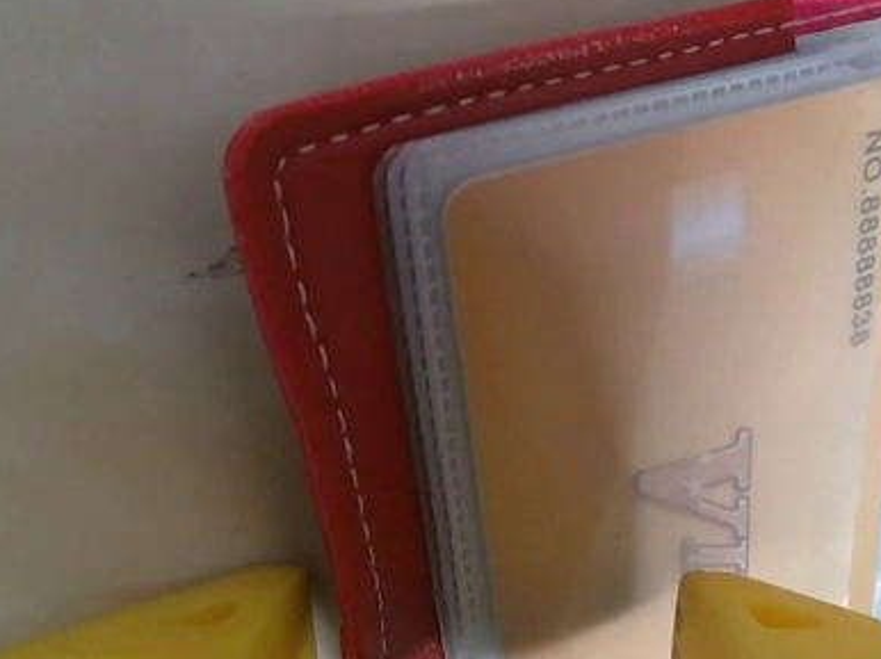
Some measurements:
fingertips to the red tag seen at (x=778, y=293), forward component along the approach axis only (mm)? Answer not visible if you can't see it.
not visible
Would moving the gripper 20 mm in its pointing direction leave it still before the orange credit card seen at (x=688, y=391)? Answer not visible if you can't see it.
No
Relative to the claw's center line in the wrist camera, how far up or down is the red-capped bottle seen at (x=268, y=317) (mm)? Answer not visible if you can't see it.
not visible
